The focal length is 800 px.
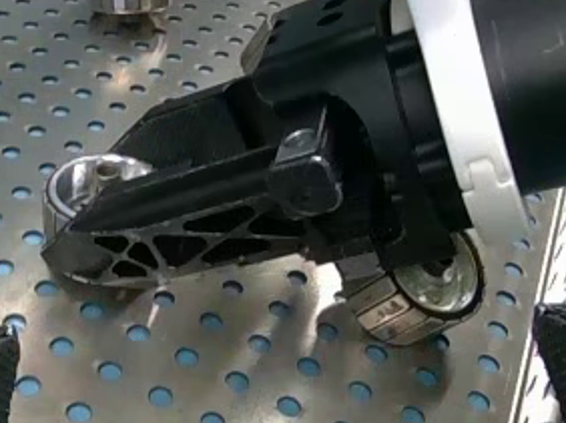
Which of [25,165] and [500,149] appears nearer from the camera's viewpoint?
[500,149]

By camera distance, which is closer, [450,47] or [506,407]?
[450,47]

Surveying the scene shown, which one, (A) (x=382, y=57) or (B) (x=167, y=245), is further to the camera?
(B) (x=167, y=245)

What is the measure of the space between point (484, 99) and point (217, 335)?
0.343 feet

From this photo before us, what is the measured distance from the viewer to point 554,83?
0.15 metres

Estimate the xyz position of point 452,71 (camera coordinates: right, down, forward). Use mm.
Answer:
(31, -26, 149)

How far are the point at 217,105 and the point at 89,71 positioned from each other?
4.65 inches

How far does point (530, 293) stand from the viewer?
10.20 inches

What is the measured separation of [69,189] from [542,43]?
0.427 feet

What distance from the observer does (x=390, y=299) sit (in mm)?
218

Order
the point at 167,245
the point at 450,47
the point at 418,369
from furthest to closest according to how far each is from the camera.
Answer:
the point at 418,369, the point at 167,245, the point at 450,47

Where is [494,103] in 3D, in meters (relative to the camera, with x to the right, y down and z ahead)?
(0.039, -0.020, 0.152)

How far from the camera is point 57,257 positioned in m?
0.21

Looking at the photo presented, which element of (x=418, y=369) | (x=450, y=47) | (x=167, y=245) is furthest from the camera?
(x=418, y=369)

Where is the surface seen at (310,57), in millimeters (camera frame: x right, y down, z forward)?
(5, -31, 161)

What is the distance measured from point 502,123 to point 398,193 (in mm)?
24

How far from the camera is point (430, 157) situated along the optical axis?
0.16 m

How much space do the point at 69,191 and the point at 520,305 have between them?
5.62 inches

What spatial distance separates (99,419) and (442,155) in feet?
0.34

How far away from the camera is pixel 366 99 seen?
0.16 m

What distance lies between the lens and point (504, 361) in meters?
0.24

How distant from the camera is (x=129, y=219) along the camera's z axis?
0.18 m

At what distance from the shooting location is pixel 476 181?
0.503 ft
